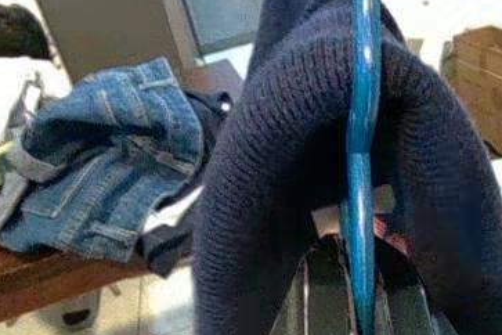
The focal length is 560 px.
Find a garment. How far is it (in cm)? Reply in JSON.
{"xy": [112, 150], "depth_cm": 72.2}
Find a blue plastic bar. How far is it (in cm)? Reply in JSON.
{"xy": [364, 265], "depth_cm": 8.4}
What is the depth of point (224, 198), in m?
0.098
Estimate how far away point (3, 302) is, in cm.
67.8
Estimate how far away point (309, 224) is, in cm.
10.8
